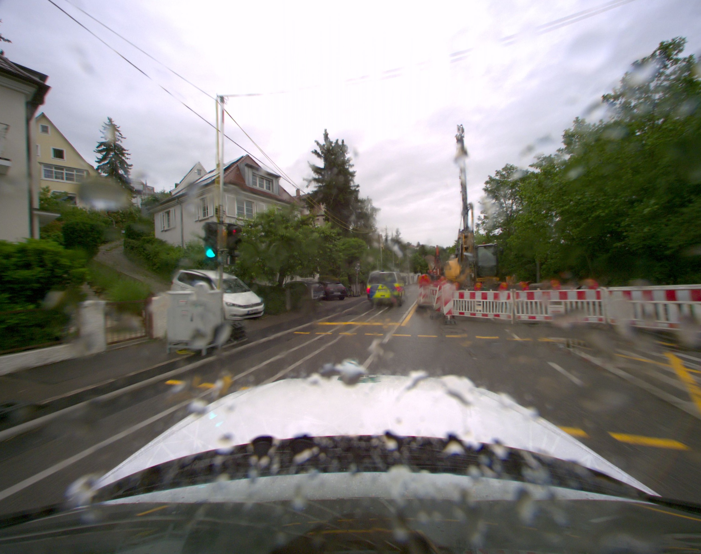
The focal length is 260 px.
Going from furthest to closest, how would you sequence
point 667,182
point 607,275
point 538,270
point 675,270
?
point 538,270 > point 607,275 > point 675,270 > point 667,182

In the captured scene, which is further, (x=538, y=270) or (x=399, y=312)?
(x=538, y=270)

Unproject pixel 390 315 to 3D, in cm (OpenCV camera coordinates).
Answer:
(147, 165, 1088)

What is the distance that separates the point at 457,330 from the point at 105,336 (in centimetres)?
855

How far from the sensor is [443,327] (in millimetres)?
8559

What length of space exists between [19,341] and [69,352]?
691 mm

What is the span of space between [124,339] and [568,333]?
11.4 m

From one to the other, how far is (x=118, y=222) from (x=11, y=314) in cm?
4418

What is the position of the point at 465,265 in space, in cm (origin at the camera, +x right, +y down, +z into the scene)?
(570, -49, 1364)

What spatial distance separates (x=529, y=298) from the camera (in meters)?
8.21

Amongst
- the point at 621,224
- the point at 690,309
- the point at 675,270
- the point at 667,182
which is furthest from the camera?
the point at 621,224

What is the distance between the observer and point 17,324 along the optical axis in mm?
4663

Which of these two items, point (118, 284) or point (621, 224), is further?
point (621, 224)

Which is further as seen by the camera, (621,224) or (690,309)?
(621,224)

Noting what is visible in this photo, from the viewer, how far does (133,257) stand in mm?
18754

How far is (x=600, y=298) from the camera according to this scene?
726 cm

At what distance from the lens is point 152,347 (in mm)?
6565

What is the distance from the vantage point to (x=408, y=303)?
15821 millimetres

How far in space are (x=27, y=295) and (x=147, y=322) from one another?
343cm

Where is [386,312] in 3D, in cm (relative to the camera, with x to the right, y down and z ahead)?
(140, 165, 1188)

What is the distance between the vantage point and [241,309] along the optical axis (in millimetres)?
9900

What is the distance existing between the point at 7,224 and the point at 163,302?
21.7ft

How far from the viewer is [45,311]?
5.12 m
